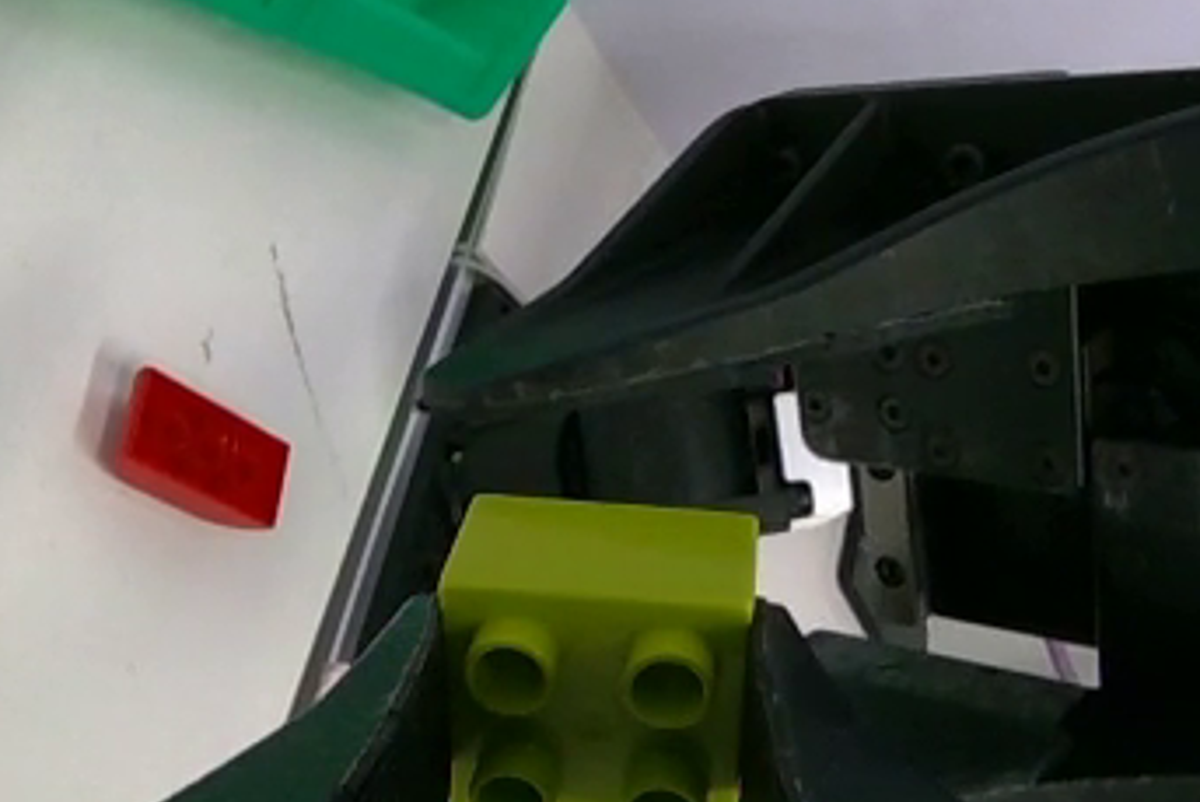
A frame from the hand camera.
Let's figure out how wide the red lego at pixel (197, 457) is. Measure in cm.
Best guess: 3 cm.
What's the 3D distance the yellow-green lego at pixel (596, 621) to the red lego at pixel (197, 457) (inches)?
That's roughly 13 in.
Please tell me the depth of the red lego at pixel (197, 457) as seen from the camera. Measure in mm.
I'd say 436 mm.
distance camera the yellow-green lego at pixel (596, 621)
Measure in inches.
I'd say 5 in.
